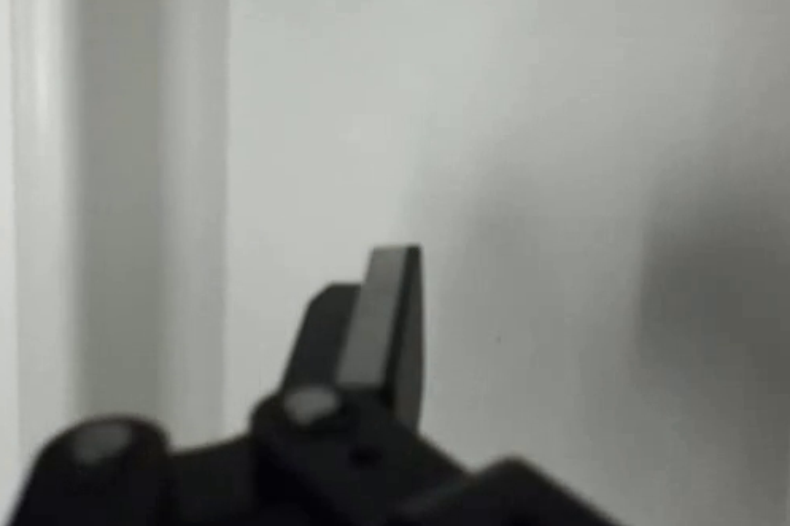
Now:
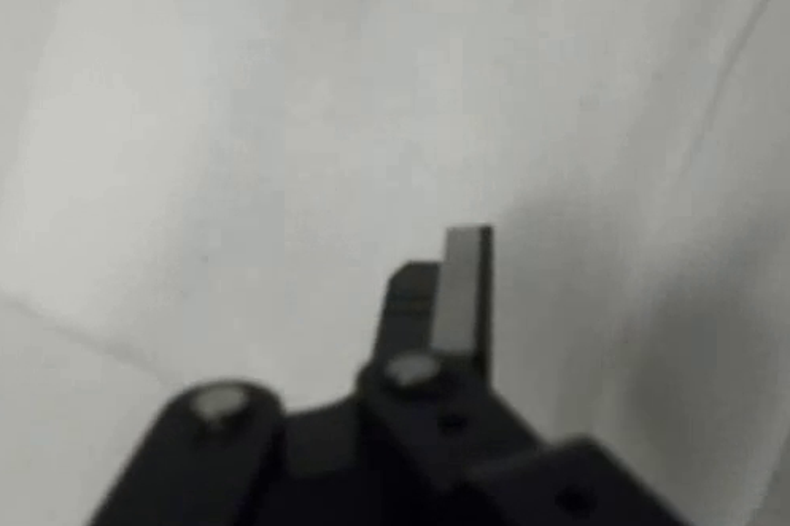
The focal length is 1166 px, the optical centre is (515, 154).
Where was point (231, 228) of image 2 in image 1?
out of view
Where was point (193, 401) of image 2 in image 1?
on the gripper
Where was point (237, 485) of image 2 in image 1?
on the gripper
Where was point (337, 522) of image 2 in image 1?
on the gripper
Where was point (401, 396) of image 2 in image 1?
on the gripper
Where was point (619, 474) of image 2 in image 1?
on the gripper
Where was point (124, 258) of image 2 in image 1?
out of view
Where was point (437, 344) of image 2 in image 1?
on the gripper
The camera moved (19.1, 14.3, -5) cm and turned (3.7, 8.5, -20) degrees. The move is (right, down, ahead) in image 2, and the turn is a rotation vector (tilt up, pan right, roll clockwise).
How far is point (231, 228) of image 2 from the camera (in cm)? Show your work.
In image 1: out of view, so can't triangulate
Depth by eye: about 23.1 cm
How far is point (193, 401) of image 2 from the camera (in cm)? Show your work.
In image 1: it moves with the camera, so can't triangulate
Depth by eye: about 11.2 cm
